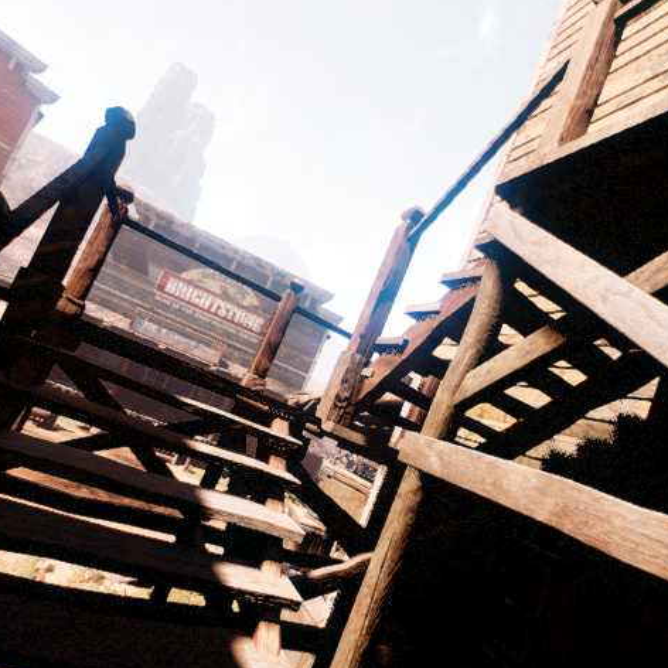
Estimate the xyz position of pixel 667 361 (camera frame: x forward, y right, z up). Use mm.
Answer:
(1198, 902, -78)

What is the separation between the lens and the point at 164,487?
2047 mm

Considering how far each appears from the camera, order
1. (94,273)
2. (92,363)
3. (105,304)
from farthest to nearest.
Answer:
(105,304) → (94,273) → (92,363)

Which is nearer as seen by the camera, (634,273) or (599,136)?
(634,273)

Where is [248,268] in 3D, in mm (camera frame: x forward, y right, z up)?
(20548, -3764, 2813)

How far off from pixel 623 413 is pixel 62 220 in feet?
12.8

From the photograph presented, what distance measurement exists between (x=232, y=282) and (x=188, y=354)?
167 inches

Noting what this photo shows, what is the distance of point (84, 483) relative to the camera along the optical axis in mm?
1840

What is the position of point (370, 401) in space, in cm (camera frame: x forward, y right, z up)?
(308, 25, -47)

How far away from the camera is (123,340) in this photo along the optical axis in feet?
8.35

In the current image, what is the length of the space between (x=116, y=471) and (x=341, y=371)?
1.56 m

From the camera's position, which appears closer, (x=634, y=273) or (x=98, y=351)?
(x=634, y=273)

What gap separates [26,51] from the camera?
67.0 ft

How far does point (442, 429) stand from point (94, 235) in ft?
10.7

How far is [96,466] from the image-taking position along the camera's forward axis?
195cm

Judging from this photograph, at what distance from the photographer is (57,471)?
181 centimetres

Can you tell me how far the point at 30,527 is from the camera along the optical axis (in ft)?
5.45

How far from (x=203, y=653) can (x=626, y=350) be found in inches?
122

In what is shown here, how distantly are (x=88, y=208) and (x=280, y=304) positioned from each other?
205 cm

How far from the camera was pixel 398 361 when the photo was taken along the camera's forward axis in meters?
2.86

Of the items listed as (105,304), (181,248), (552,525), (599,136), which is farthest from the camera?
(105,304)

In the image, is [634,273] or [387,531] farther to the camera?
[387,531]

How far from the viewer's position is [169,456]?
15900 mm
